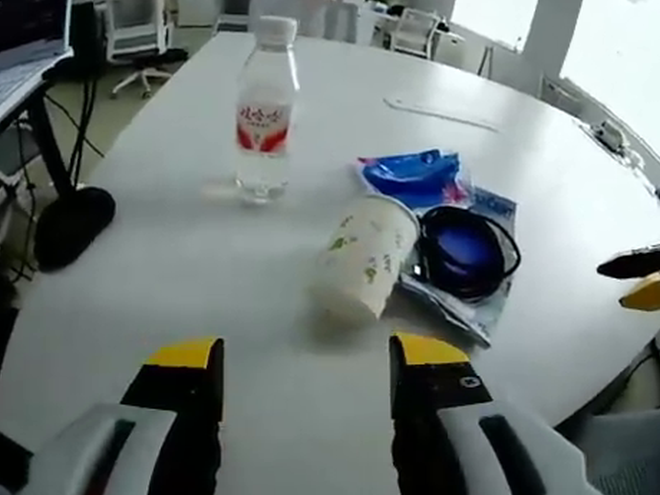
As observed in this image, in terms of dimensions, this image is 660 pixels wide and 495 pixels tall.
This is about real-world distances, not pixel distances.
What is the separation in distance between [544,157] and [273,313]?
27.20 inches

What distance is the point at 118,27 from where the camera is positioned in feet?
4.62

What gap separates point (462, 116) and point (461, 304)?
509 millimetres

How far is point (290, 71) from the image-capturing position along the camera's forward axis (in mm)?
202

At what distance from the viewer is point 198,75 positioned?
0.49 m

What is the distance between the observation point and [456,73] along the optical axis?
92.2 centimetres

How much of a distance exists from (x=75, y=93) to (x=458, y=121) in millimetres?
3060

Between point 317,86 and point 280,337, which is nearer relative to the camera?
point 280,337

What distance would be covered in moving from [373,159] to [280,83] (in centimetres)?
18.2

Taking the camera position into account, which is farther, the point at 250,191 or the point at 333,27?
the point at 333,27

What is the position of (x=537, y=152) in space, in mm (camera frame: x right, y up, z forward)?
(489, 199, 562)

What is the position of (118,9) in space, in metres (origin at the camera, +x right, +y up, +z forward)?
(-1.566, 1.720, 1.299)

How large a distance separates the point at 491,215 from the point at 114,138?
2.00 m

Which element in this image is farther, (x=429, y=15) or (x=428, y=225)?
(x=429, y=15)

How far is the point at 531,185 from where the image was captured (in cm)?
44.0

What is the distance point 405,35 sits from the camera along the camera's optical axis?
264.2 centimetres

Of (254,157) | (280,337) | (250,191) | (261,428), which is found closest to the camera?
(261,428)

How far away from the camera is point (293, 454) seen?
0.510 ft

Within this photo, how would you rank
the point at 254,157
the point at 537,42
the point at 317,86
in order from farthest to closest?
the point at 537,42, the point at 317,86, the point at 254,157

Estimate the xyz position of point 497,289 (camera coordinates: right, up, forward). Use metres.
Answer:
(0.159, -0.044, 0.257)

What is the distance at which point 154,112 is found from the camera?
0.37 metres

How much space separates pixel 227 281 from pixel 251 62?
0.17 meters

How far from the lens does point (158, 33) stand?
158.5cm
